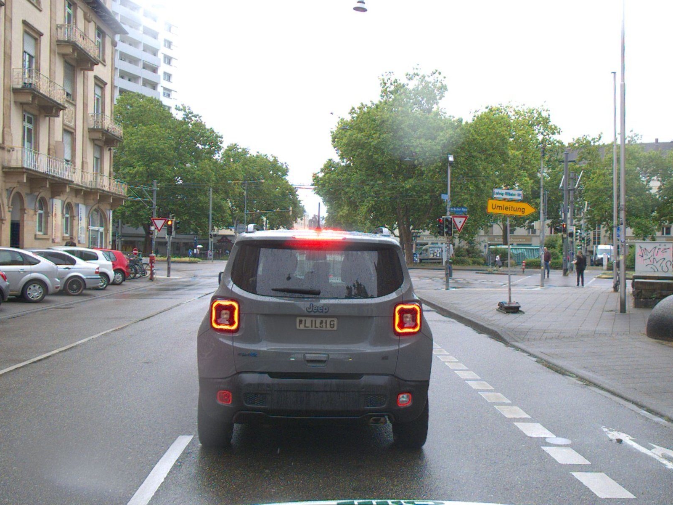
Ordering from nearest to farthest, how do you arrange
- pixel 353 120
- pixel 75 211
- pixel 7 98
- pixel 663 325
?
pixel 663 325 → pixel 7 98 → pixel 75 211 → pixel 353 120

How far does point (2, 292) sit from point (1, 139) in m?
15.8

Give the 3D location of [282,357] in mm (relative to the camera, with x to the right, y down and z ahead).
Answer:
(-372, 689, 4667)

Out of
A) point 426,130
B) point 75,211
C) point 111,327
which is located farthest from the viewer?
point 426,130

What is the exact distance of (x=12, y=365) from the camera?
9366 millimetres

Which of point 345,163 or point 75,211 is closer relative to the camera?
point 75,211

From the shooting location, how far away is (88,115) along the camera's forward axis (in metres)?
41.6

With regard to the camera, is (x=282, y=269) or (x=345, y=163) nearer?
(x=282, y=269)

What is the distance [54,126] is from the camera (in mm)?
36232

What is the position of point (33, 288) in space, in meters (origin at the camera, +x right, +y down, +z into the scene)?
(-8.69, 0.97, 19.74)

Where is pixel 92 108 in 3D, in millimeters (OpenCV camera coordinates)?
(-15069, -8483, 42379)

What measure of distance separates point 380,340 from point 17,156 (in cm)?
3162

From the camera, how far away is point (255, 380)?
470 centimetres

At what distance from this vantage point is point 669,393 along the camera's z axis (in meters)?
7.53

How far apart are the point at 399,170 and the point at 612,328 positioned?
66.8 metres

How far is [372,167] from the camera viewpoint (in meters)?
77.2

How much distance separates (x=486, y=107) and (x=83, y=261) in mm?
62103

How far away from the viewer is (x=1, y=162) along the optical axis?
30281 millimetres

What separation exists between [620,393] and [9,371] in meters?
7.60

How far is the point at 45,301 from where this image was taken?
20483 millimetres

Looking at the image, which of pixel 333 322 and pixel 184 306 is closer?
pixel 333 322

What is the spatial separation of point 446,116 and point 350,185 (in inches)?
615

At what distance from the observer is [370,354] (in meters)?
4.72
